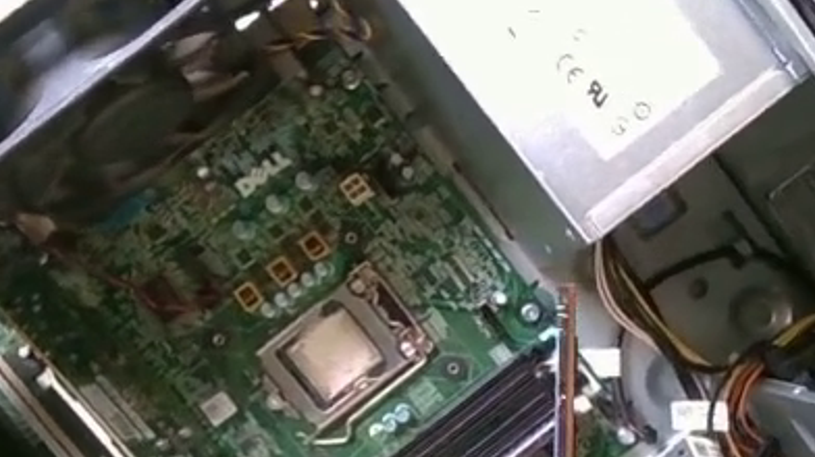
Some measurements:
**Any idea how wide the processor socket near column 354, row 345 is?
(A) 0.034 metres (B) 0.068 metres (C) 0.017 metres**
(B)

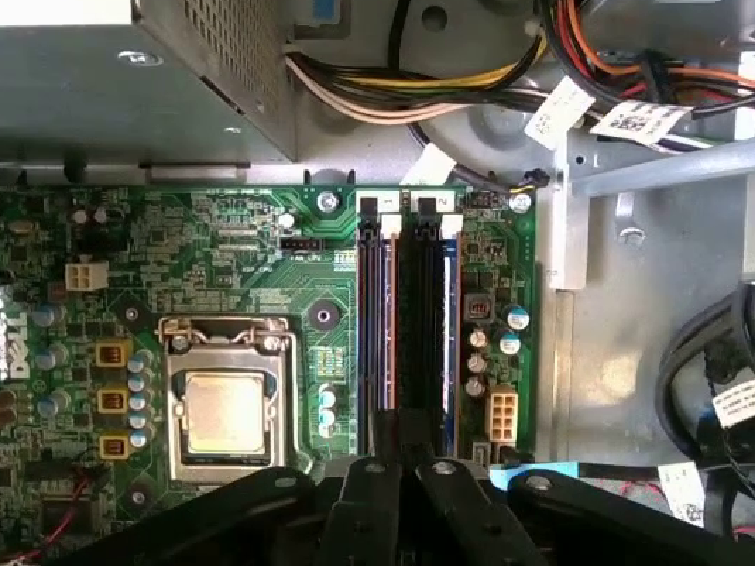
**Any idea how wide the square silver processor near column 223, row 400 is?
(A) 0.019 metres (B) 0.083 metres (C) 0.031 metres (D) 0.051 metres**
(C)

